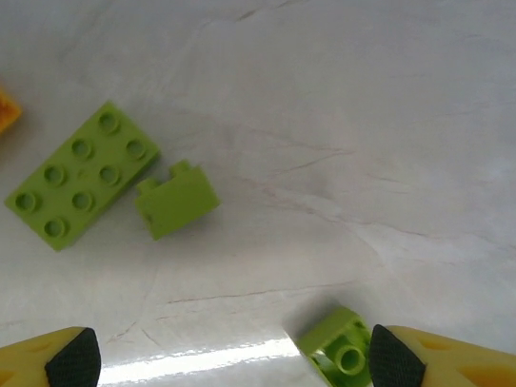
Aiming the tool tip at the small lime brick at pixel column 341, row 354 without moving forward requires 5.1 centimetres right and 6.6 centimetres down.
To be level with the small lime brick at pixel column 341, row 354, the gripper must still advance 5.8 centimetres.
